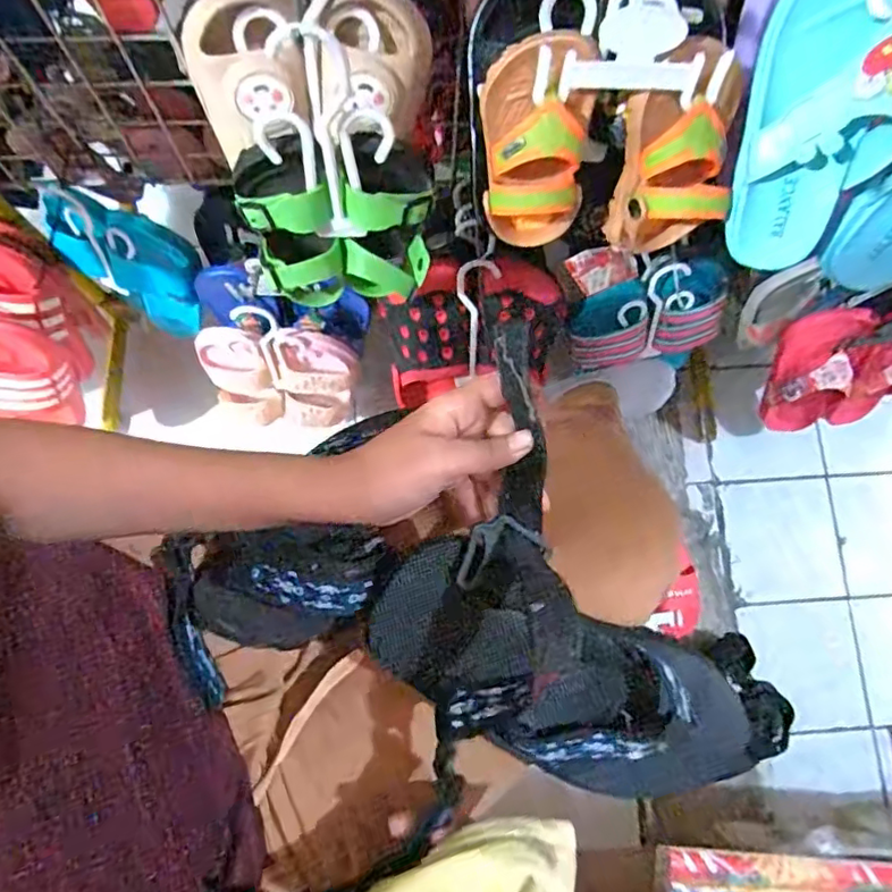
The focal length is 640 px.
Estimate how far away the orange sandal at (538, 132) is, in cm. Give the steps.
Edges: (541, 33), (527, 247)
Actual size ≈ 14.2 cm
Size in pixels = √((541 − 527)² + (247 − 33)²) = 214 px
Depth = focal length × actual size ÷ size in pixels = 640 × 14.2 ÷ 214 = 42.5 cm
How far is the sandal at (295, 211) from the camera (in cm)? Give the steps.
Edges: (255, 147), (315, 307)
Actual size ≈ 13.2 cm
Size in pixels = √((315 − 255)² + (307 − 147)²) = 171 px
Depth = focal length × actual size ÷ size in pixels = 640 × 13.2 ÷ 171 = 49.4 cm
